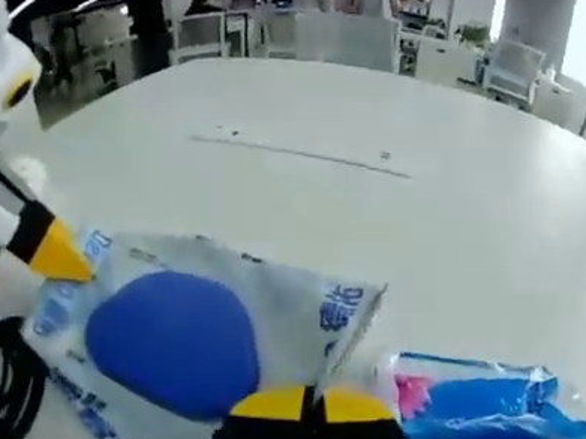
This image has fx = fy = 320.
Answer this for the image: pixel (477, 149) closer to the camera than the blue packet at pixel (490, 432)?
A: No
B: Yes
A

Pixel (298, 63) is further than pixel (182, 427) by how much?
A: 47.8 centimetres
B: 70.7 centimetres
B

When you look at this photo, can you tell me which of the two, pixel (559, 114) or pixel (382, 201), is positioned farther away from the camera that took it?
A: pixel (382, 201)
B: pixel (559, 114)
B

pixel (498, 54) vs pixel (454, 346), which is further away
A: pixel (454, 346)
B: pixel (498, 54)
B

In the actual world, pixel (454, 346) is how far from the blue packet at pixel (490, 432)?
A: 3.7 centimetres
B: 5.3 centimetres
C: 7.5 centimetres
C

